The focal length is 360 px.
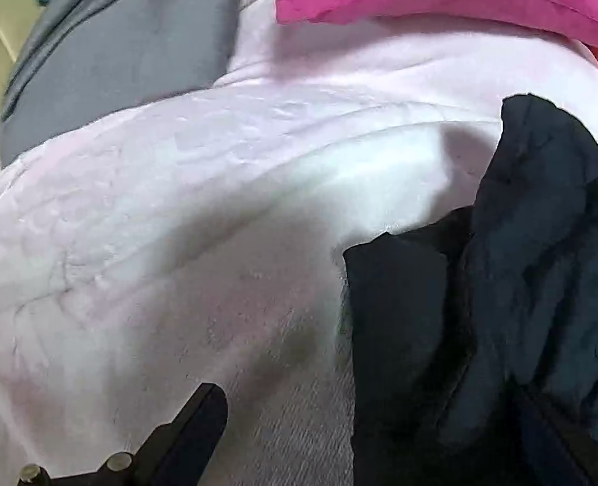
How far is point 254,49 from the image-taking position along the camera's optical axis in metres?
0.344

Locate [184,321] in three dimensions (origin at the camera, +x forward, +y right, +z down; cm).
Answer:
(15.5, -5.4, 3.4)

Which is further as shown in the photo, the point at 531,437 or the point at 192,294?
the point at 192,294

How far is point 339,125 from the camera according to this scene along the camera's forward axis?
244 millimetres

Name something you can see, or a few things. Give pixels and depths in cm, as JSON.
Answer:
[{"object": "pale pink embossed fleece blanket", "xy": [133, 267], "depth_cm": 17.7}, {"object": "crumpled dark navy fabric garment", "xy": [569, 296], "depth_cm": 10.1}]

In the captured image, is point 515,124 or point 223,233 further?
point 223,233

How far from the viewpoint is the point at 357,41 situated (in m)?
0.311

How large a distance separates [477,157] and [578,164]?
9.4 cm

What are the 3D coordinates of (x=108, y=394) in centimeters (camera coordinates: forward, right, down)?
(13.7, -9.1, 6.5)

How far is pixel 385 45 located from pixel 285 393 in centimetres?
31.9

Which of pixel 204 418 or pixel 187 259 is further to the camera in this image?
pixel 187 259

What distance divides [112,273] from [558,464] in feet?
0.684

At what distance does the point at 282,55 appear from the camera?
332mm

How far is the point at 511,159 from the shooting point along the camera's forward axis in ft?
0.459

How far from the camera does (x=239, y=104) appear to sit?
0.918ft

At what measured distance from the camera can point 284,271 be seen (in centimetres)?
16.7

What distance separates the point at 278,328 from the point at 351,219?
0.070 metres

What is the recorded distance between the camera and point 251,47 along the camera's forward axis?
345mm
